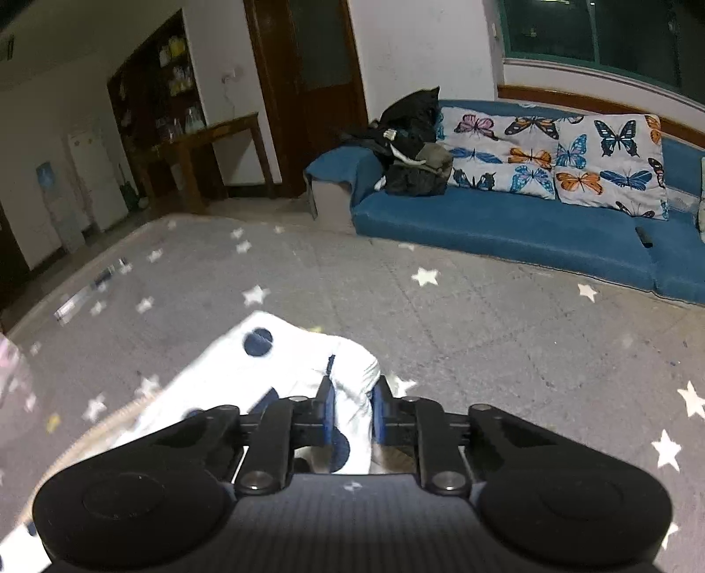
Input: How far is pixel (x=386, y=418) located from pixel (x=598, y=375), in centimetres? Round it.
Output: It comes to 15 cm.
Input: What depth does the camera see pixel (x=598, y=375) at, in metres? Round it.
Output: 0.15 m.
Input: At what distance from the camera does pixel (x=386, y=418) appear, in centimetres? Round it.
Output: About 10 cm from the camera.
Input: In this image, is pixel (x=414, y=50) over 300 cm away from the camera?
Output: no
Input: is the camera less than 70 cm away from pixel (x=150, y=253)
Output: yes
